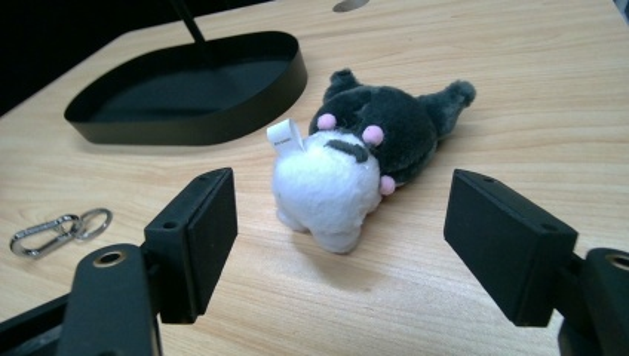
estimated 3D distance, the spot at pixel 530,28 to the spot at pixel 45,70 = 85.9 cm
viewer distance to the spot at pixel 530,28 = 27.0 cm
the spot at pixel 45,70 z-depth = 67.6 cm
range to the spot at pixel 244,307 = 16.5 cm
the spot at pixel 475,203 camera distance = 8.5 cm
